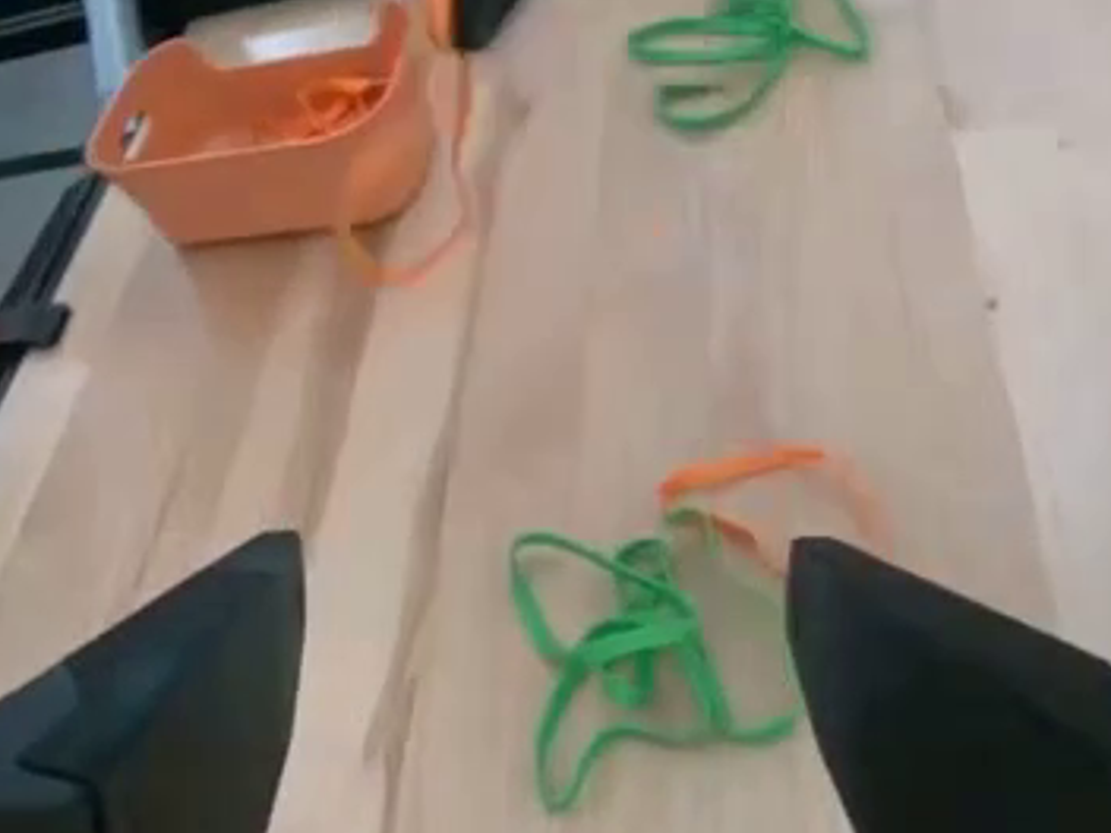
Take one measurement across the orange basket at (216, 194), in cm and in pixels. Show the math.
Real size ≈ 16.0 cm
Edges: (91, 163), (426, 103)
Size in the image = √((426 - 91)² + (163 - 103)²) = 340 px
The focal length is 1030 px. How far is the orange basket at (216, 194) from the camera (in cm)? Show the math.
Distance = focal length · real size / size in the image = 1030 · 16.0 / 340 = 48.5 cm
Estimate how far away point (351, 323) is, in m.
0.439
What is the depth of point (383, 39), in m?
0.488
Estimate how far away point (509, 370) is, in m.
0.396
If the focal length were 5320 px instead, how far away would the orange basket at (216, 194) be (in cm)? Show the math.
Distance = focal length · real size / size in the image = 5320 · 16.0 / 340 = 250.4 cm
